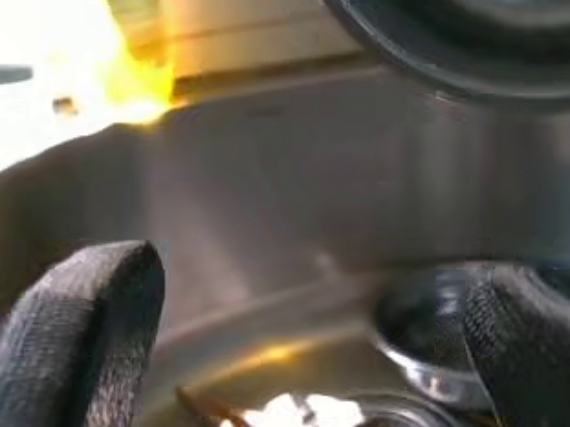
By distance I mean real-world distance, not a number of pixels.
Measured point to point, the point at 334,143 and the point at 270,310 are 0.137m apart.
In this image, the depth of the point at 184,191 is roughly 0.534m.
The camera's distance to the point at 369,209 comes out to 0.586m.
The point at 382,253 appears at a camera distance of 0.599m.
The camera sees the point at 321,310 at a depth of 0.587m.
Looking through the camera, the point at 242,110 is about 0.541m away.
